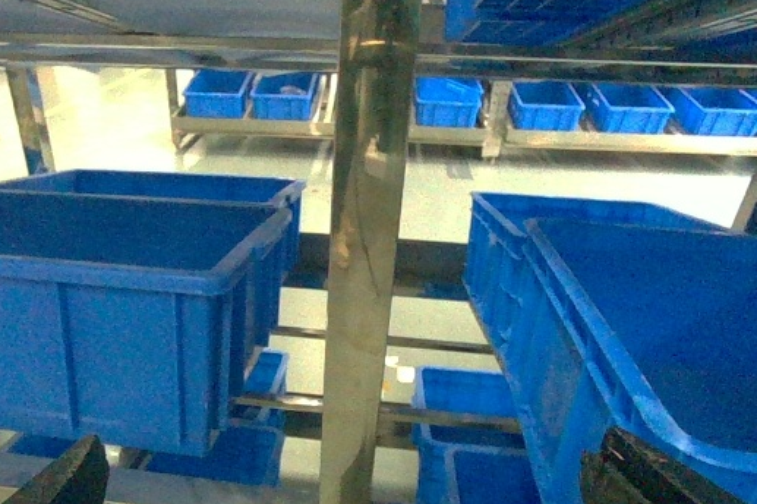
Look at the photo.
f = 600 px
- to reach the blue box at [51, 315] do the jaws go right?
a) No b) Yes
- a)
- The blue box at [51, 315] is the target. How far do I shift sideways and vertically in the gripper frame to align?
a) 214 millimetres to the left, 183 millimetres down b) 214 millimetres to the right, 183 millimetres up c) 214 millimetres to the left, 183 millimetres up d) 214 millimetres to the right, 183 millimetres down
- a)
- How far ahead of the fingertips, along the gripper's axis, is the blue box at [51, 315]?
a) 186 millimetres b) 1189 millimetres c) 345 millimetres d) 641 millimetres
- c)
